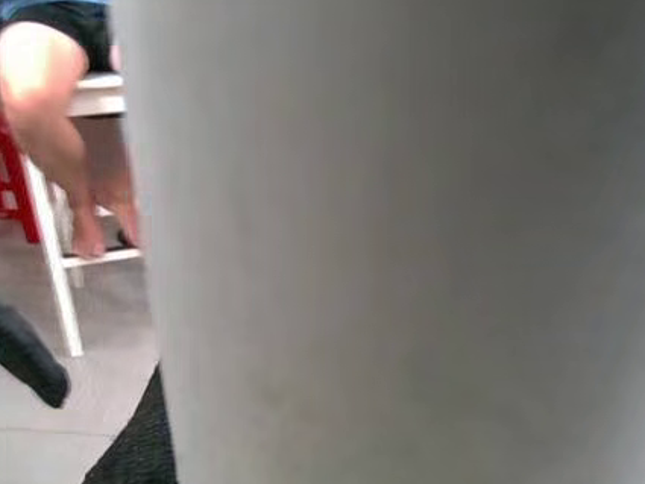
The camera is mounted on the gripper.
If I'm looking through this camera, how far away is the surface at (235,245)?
~5.0 cm
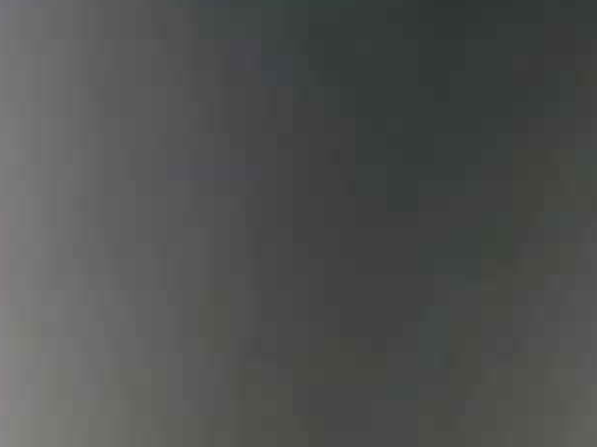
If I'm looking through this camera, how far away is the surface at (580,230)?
~5.0 cm
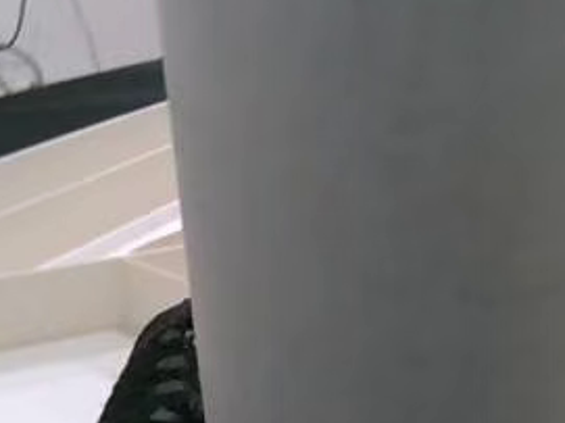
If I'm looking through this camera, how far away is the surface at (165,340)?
~7.8 cm
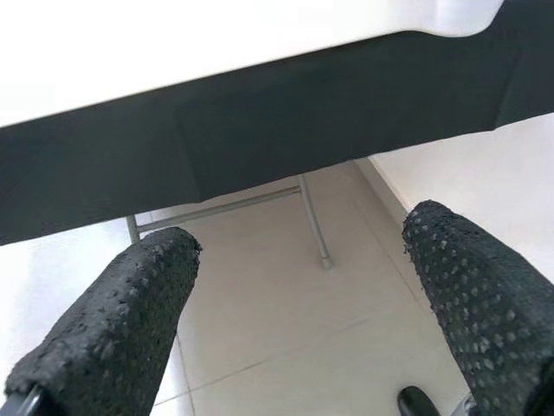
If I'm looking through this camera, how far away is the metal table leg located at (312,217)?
~96.0 cm
